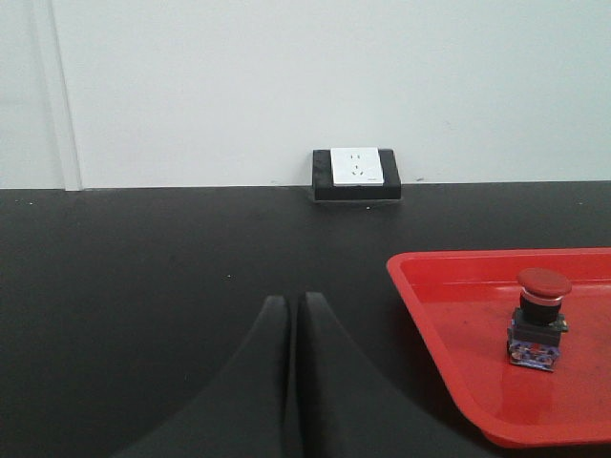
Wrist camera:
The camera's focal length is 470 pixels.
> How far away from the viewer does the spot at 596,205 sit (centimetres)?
Approx. 76.2 centimetres.
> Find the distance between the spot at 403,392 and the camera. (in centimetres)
Approx. 36.6 centimetres.
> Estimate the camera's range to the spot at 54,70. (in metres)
Approx. 0.795 metres.
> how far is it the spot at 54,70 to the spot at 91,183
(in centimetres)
Approx. 20.3 centimetres.
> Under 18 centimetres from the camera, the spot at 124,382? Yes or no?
No.
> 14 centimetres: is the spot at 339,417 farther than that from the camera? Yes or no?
No.
